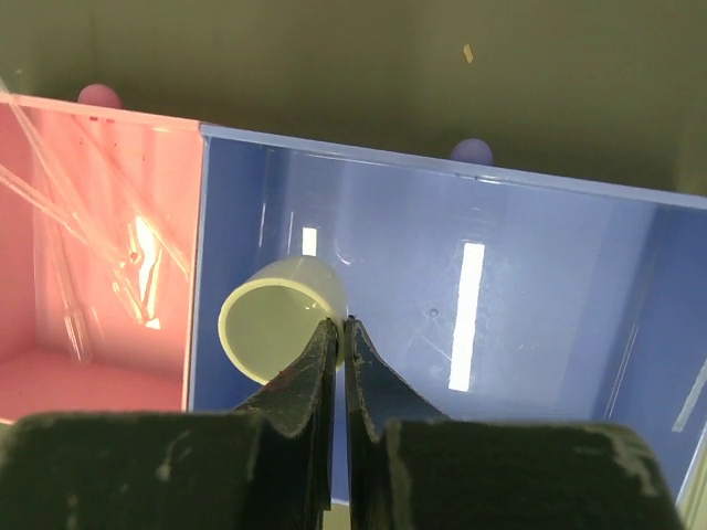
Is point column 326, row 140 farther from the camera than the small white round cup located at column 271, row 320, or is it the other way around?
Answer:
Point column 326, row 140
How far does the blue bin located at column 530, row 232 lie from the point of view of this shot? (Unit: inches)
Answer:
9.2 inches
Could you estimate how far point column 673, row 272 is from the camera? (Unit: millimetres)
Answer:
211 millimetres
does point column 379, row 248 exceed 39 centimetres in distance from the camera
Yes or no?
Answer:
No
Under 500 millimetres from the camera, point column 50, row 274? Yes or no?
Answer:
Yes
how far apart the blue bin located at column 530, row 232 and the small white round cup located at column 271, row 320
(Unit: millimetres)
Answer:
149 millimetres
